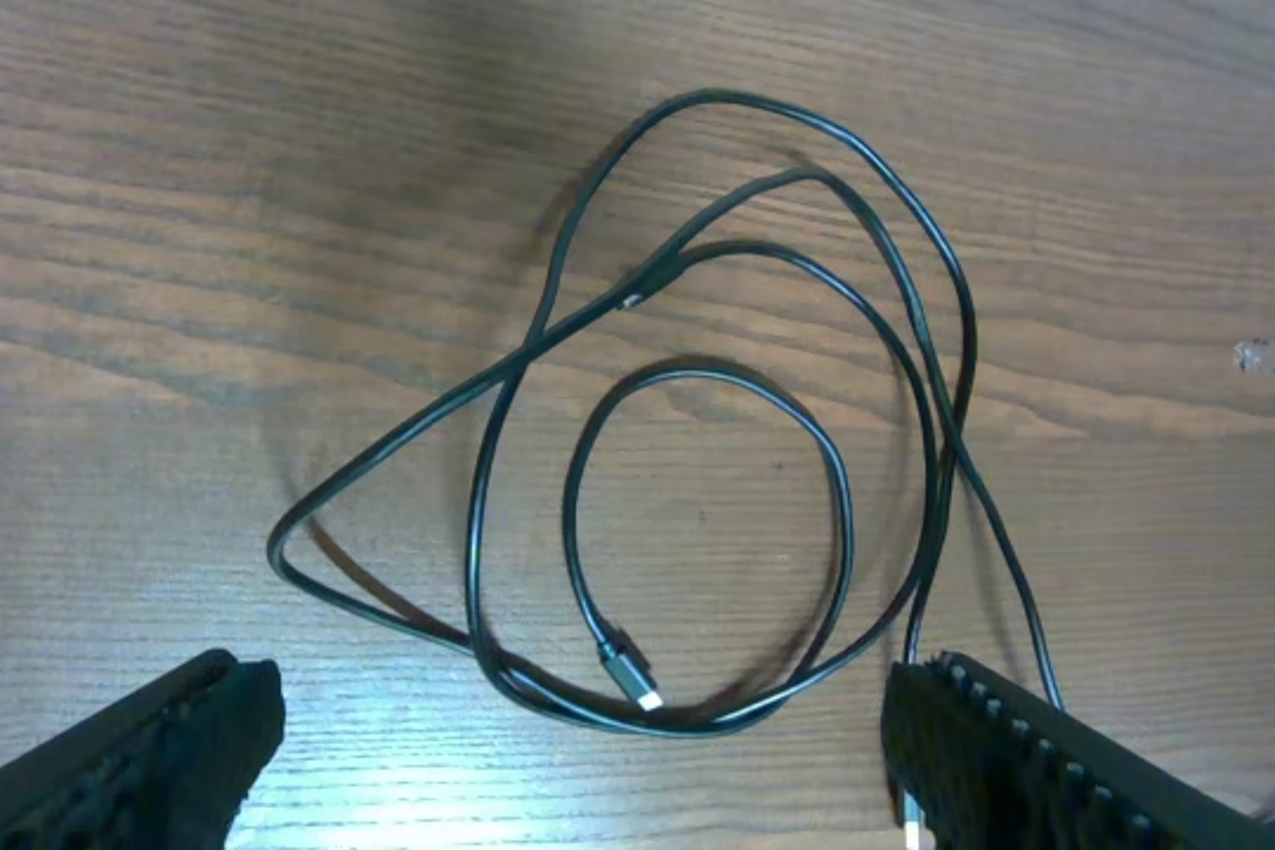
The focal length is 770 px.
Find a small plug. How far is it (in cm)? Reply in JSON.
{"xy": [622, 659], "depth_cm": 27.8}
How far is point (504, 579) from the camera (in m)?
0.273
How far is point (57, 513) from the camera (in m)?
0.234
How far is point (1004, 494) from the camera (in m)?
0.336
